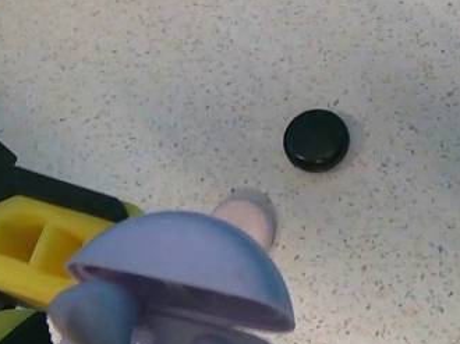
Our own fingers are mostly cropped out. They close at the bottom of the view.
### Sighting down the gripper, is the black round case at (317,139) within 5cm of that line? True or false?
false

### Robot, how far forward along the gripper's pointing direction is the pale pink case at (247,210) from your fingertips? Answer in cm.
~25.4cm

### how far left-right is the pale pink case at (247,210) relative to the hand
Answer in cm.
left: 2.1cm

### how much further forward from the jaw tips to the black round case at (317,139)
Answer in cm.
~28.6cm

